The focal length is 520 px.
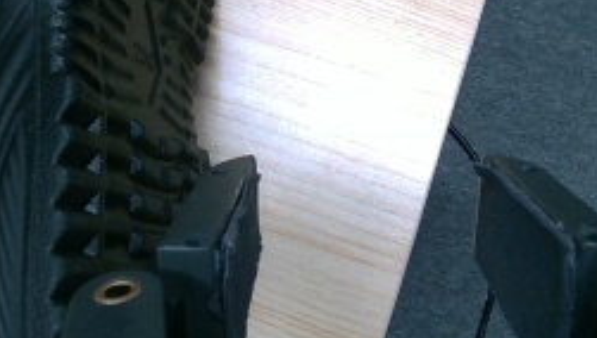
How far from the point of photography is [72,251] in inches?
4.35

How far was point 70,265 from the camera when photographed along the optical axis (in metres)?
0.107

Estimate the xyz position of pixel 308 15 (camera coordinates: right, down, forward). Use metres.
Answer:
(0.004, -0.066, 0.222)

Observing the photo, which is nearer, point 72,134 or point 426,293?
point 72,134

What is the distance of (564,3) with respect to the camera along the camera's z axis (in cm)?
98.5

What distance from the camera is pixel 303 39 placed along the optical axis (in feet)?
0.715

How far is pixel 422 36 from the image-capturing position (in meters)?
0.217

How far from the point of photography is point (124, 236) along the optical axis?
0.128m

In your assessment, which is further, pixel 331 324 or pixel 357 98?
pixel 357 98

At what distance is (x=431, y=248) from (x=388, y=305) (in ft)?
2.326

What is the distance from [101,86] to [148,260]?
1.81 inches

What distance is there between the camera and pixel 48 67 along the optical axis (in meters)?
0.120

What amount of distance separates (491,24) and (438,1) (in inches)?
33.10

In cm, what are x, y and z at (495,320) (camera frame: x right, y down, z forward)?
(32.1, 24.5, 82.7)

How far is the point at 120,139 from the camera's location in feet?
0.436

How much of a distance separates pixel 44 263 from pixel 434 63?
0.165m

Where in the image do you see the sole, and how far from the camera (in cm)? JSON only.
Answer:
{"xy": [82, 60], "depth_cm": 12.5}

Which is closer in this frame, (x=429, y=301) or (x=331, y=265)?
(x=331, y=265)
